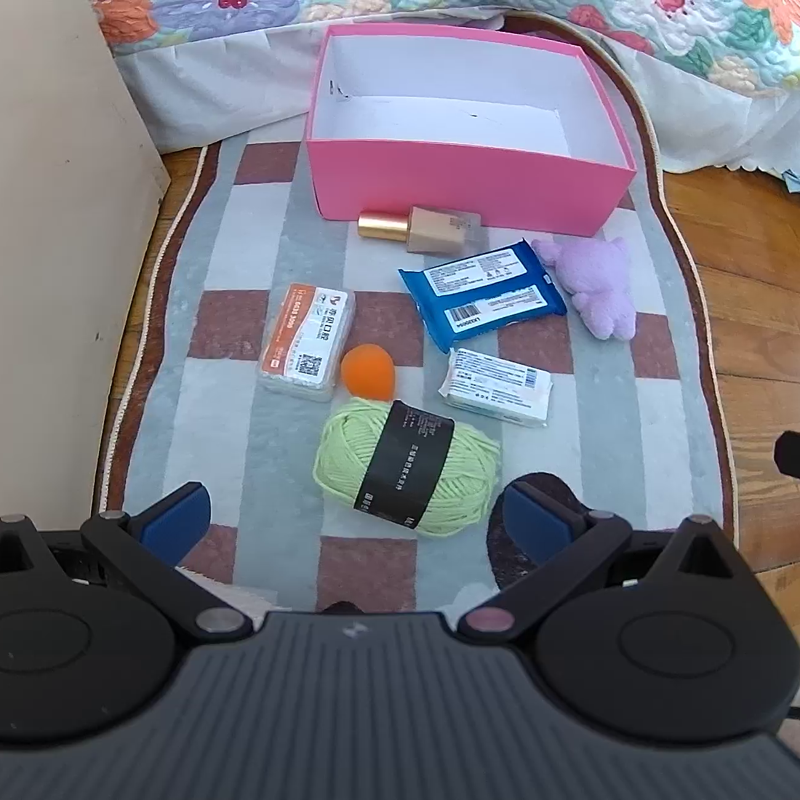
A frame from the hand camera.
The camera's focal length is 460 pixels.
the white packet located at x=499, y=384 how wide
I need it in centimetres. 4.5 cm
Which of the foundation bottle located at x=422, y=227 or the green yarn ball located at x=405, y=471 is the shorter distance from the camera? The green yarn ball
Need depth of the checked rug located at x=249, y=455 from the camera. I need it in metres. 0.347 m
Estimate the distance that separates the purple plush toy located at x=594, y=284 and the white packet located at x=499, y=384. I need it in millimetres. 131 mm
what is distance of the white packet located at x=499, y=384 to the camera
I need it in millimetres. 336 mm
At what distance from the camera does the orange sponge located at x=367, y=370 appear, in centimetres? 33.4 cm
